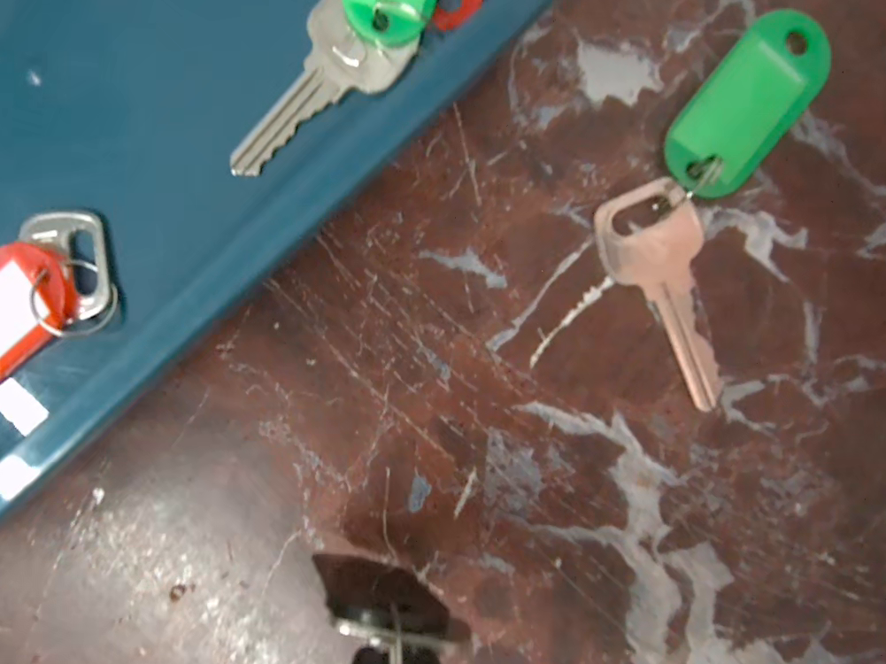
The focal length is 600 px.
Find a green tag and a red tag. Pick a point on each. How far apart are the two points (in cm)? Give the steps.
Green tag: pixel (767, 78), depth ≈ 14.3 cm
Red tag: pixel (12, 303), depth ≈ 13.6 cm
Offset across the image ≈ 18.4 cm
Depth offset = 14.3 - 13.6 = 0.7 cm
Distance = √(offset across the image² + depth offset²) = √(18.4² + 0.7²) = 18.4 cm
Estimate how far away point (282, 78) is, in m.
0.141
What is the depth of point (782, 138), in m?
0.146
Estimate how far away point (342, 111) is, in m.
0.141
